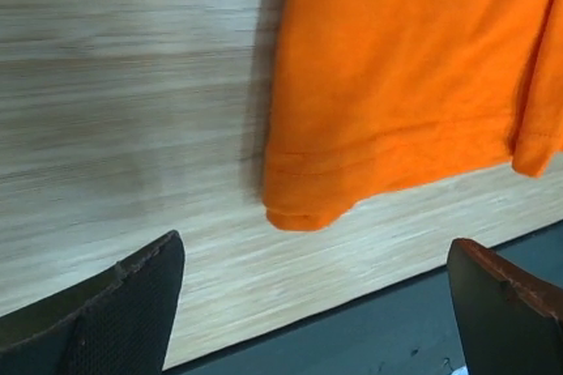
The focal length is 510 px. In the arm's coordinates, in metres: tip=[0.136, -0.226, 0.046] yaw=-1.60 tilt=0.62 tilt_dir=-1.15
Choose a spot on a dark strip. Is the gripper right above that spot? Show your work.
Dark strip: pixel (342, 367)
Going straight down, the gripper lands at: (278, 200)
Error right in the picture ≈ 0.038 m
Error up in the picture ≈ -0.137 m
Picture right, in the arm's axes = (cos(yaw), sin(yaw)) = (cos(-1.60), sin(-1.60)) = (-0.029, -1.000)
Picture up, in the arm's axes = (-sin(yaw), cos(yaw)) = (1.000, -0.029)
Move = error right × picture right + error up × picture up = 0.038 × (-0.029, -1.000) + (-0.137) × (1.000, -0.029) = (-0.138, -0.034) m
Target = tip + move = (0.136, -0.226) + (-0.138, -0.034) = (-0.002, -0.260) m
Length of the move = √((-0.138)² + (-0.034)²) = 0.142 m
Lined up (within 0.02 m)? 0.142 ≥ 0.02, so no
